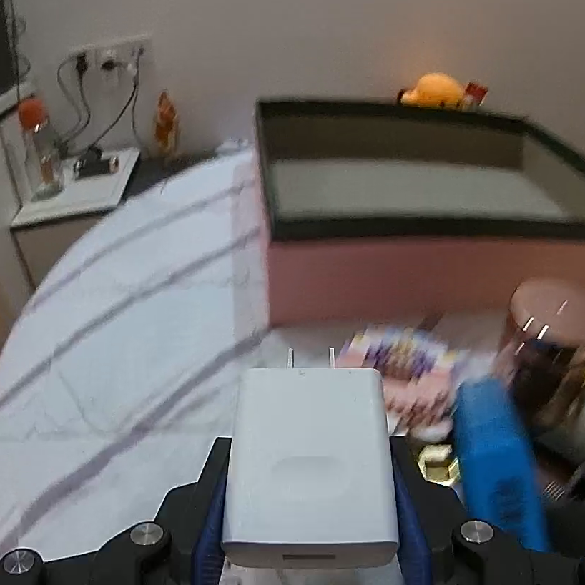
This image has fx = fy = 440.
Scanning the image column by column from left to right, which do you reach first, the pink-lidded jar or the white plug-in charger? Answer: the white plug-in charger
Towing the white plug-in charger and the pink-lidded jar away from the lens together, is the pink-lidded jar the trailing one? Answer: no
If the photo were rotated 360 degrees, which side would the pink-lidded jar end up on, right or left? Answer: right
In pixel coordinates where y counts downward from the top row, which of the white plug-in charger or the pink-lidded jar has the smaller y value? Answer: the pink-lidded jar
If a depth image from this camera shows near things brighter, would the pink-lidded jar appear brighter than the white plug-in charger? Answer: no
